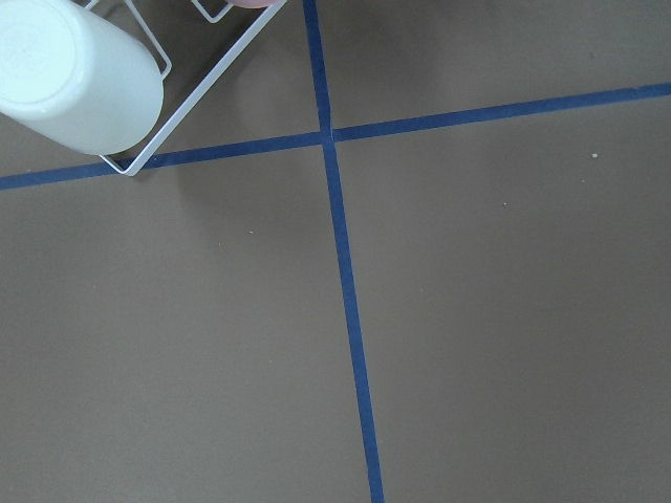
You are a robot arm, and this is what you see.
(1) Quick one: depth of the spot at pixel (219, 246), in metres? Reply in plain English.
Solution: The camera sees the spot at pixel (219, 246) at a depth of 0.389 metres.
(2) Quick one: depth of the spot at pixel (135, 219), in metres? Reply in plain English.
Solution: The camera sees the spot at pixel (135, 219) at a depth of 0.391 metres.
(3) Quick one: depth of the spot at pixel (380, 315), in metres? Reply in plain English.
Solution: The camera sees the spot at pixel (380, 315) at a depth of 0.386 metres.
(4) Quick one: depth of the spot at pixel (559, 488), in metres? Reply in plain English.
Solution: The camera sees the spot at pixel (559, 488) at a depth of 0.381 metres.
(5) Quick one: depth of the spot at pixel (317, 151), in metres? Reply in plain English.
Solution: The camera sees the spot at pixel (317, 151) at a depth of 0.387 metres.
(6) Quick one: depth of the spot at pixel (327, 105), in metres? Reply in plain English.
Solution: The camera sees the spot at pixel (327, 105) at a depth of 0.387 metres.
